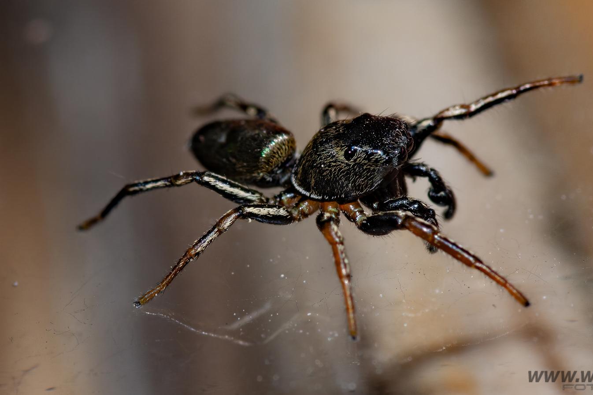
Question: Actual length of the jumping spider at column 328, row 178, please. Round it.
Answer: 1 cm

